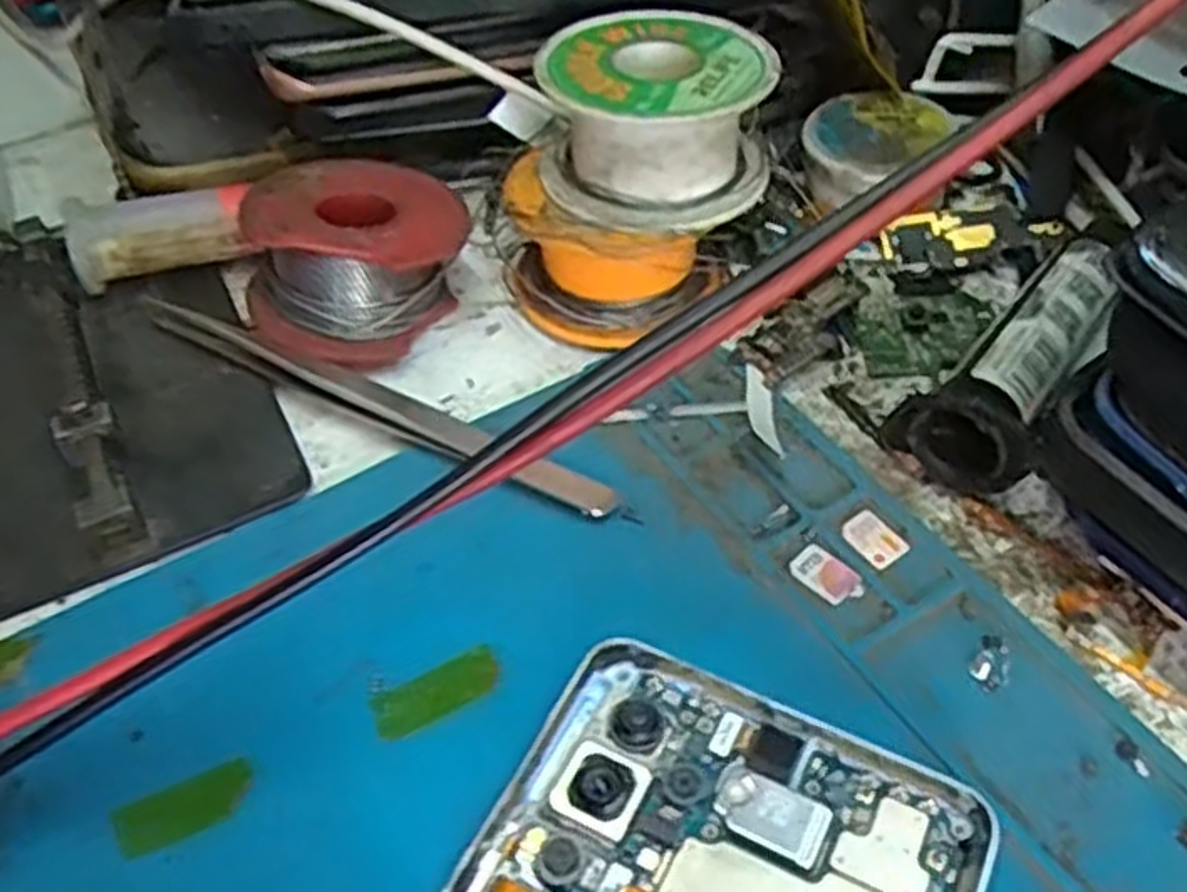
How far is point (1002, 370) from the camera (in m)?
0.217
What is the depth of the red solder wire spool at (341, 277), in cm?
25.7
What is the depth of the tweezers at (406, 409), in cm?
24.5
